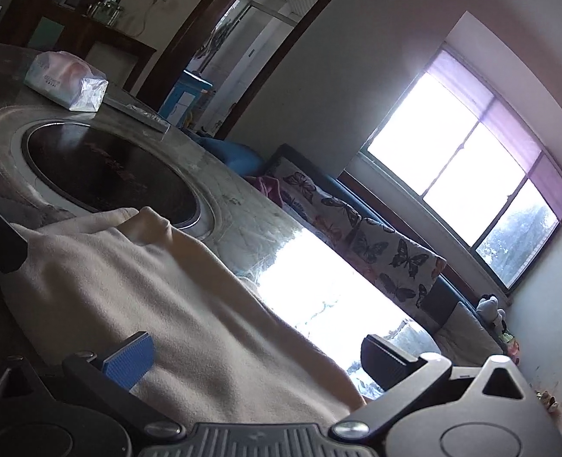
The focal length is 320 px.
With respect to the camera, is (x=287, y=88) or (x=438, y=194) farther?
(x=438, y=194)

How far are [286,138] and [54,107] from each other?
5.881 feet

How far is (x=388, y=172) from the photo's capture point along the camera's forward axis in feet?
8.626

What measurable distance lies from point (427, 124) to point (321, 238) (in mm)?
1657

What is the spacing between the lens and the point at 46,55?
33.8cm

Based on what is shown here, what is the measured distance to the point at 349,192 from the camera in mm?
1973

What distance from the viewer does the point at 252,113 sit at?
206.9 centimetres

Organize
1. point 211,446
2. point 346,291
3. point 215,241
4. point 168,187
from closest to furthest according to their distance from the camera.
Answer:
point 211,446 → point 215,241 → point 168,187 → point 346,291

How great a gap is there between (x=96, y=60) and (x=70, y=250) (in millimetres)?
2807

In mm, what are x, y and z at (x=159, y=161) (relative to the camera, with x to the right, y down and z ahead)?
(-176, -102, 442)

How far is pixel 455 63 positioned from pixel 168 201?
2.979 meters

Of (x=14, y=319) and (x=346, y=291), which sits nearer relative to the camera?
(x=14, y=319)

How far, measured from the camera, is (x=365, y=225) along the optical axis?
6.110 ft

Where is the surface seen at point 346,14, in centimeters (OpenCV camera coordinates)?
(47.3, -146.8, 180.3)

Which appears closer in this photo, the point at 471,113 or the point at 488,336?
the point at 488,336

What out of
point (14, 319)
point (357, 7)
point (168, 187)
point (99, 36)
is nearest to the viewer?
point (14, 319)

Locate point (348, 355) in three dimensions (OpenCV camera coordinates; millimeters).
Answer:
(74, 134, 319)

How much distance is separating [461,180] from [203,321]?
2.939 m

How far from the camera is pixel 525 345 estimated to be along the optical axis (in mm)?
1943

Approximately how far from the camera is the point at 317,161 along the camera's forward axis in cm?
206.0

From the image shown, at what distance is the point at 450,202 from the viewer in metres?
2.604

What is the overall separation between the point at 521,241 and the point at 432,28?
2090 mm

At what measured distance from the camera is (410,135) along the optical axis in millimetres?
2578
